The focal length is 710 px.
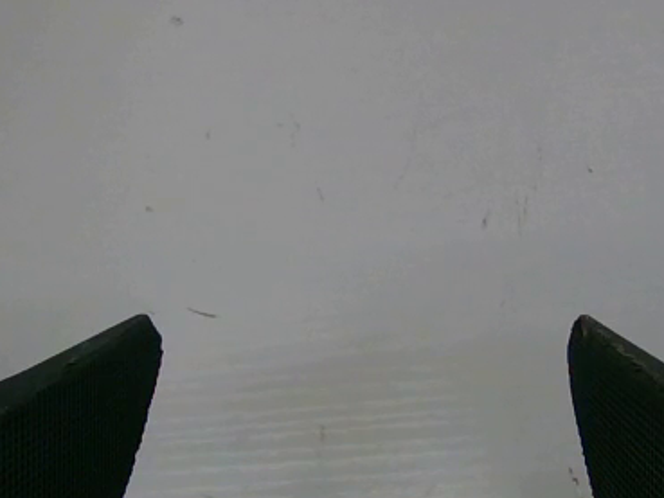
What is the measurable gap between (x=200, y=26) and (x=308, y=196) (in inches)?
4.77

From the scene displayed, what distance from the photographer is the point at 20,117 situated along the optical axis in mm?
336

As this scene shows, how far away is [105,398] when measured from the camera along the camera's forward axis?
0.123 m

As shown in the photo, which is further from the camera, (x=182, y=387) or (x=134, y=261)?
(x=134, y=261)

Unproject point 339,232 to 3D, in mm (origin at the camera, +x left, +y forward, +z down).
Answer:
(-3, 279, -6)

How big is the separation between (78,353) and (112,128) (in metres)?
0.222

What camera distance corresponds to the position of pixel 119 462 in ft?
0.425

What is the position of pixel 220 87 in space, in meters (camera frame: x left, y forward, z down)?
(0.051, 0.328, -0.074)

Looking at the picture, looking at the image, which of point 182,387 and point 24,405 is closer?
point 24,405

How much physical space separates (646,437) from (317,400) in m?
0.157

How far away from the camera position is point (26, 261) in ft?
0.962

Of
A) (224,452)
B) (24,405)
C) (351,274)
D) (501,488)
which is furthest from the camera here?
(351,274)

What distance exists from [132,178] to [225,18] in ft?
0.328

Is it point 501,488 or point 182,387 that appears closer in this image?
point 501,488

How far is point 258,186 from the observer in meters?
0.296

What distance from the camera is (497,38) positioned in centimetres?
32.0

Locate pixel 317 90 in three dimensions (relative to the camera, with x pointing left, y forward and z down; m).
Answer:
(0.006, 0.319, -0.071)

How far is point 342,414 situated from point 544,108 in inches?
6.10

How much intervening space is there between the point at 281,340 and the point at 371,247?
50 mm

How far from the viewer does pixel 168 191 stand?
0.989 ft

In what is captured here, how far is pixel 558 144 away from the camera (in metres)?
0.285

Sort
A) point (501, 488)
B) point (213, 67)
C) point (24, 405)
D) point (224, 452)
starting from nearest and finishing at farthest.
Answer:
1. point (24, 405)
2. point (501, 488)
3. point (224, 452)
4. point (213, 67)

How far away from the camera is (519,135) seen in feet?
0.952
